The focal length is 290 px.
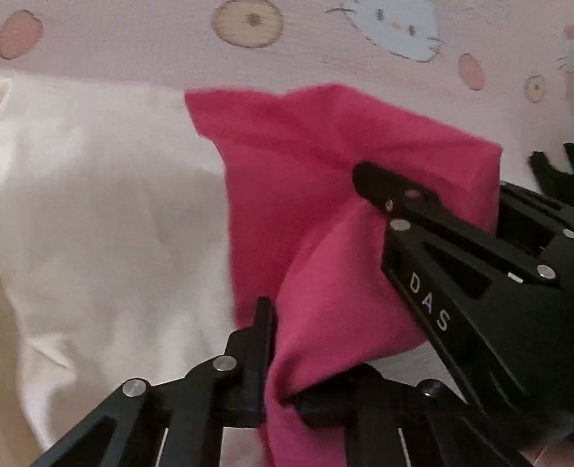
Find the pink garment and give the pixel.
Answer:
[334,198]

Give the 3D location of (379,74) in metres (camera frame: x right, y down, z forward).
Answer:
(0.106, -0.180, 0.288)

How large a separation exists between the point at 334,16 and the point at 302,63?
0.266 feet

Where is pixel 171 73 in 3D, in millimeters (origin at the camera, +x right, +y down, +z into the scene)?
(-108, -149, 230)

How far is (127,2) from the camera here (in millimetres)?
194

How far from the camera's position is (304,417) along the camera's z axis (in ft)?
0.232

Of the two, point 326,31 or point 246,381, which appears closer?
point 246,381

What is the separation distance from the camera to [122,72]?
0.217 metres

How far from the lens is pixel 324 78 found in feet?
0.890

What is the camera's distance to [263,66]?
0.835 feet

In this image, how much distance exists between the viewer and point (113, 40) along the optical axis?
206 mm

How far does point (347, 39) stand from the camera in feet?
0.899

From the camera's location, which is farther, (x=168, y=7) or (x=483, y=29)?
(x=483, y=29)

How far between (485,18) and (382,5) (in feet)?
0.751

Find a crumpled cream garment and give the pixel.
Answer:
[47, 213]

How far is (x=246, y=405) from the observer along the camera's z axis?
0.069 m

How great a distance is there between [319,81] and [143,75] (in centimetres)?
17.4

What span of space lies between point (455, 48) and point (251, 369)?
0.455 m

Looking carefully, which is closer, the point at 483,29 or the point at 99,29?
the point at 99,29
